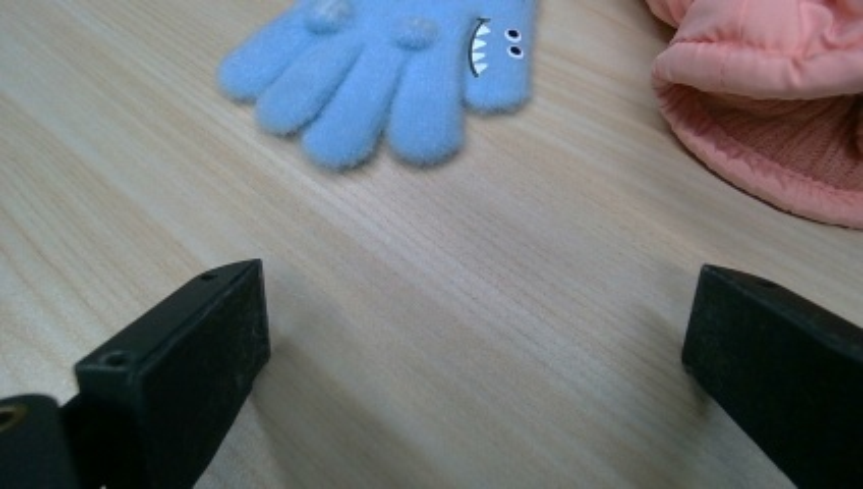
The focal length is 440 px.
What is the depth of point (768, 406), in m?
0.066
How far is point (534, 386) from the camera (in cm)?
9.4
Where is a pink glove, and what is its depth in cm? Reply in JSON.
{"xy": [760, 66], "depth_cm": 9.0}
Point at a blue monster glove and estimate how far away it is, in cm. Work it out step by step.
Location: (355, 68)
Opposite edges: (220, 84), (528, 84)
Apparent size = 528 − 220 = 308 px
Actual size ≈ 9.3 cm
Distance from the camera = focal length × actual size ÷ apparent size = 440 × 9.3 ÷ 308 = 13.3 cm
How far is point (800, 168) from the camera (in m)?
0.111
